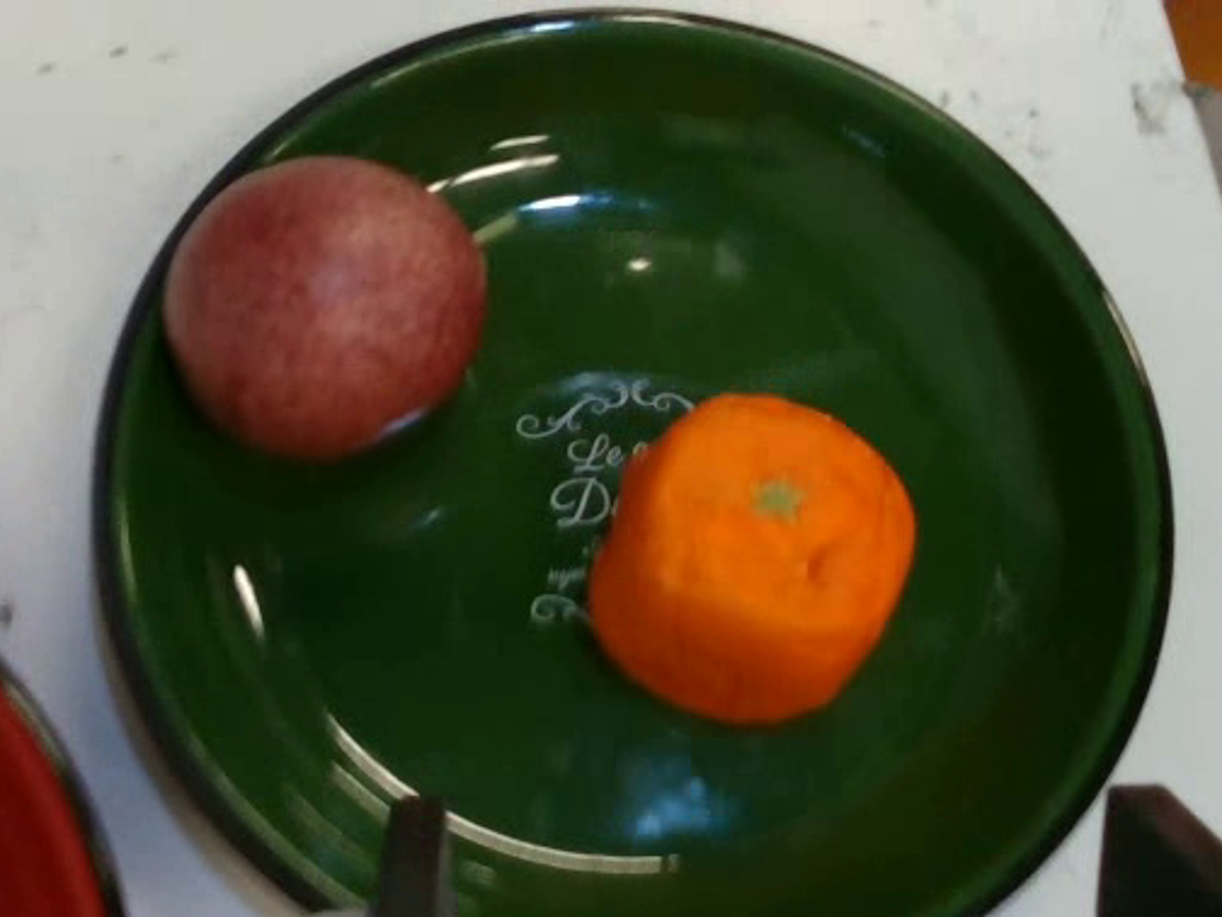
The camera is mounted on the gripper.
Taking the red fruit at x=321, y=306 as reference, does the orange at x=755, y=559 lie to the right or left of it in the picture?
right

Taking the red fruit at x=321, y=306 as the fixed target, in which direction, right or left, must the green plate at x=934, y=243 travel within the frame?
left

Quick one: the orange at x=755, y=559 narrower than 120 millimetres? Return a boolean.
True

